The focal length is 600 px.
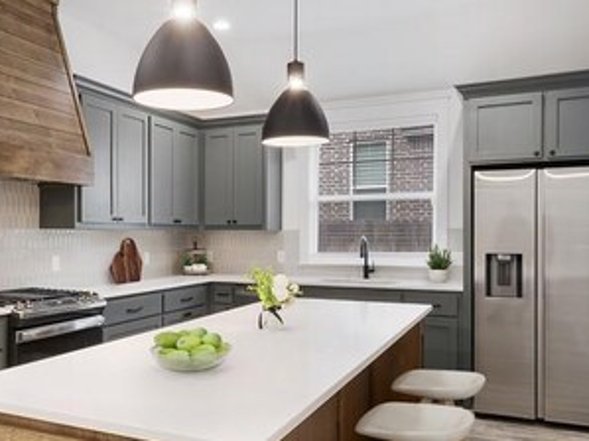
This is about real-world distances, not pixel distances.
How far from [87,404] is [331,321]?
1.62m

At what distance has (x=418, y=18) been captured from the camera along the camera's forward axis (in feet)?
16.0

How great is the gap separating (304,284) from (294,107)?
248 cm

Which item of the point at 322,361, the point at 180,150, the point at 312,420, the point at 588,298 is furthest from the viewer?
the point at 180,150

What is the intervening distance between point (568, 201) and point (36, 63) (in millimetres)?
3735

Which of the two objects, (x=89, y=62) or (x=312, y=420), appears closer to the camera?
(x=312, y=420)

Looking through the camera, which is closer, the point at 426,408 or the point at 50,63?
the point at 426,408

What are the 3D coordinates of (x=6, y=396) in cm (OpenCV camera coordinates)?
(-78, 48, 154)

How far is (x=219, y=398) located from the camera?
1.60 meters

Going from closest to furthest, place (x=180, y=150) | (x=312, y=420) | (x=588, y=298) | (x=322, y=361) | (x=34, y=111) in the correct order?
(x=322, y=361) < (x=312, y=420) < (x=34, y=111) < (x=588, y=298) < (x=180, y=150)

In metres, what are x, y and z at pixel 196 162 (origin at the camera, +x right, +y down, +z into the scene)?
(-0.98, -0.56, 5.83)

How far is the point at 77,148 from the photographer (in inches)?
160

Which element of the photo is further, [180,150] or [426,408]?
[180,150]

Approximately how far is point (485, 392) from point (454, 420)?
2.38m

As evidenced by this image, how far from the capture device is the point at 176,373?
1894 mm

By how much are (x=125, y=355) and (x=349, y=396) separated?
124 cm

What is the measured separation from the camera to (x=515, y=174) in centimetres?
463

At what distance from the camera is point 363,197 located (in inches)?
229

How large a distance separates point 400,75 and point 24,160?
131 inches

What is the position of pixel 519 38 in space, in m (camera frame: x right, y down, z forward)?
(1.72, -1.41, 4.93)

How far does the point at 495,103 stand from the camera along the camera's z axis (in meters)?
4.77

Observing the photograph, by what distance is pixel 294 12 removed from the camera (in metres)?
4.53

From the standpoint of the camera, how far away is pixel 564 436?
4.24m
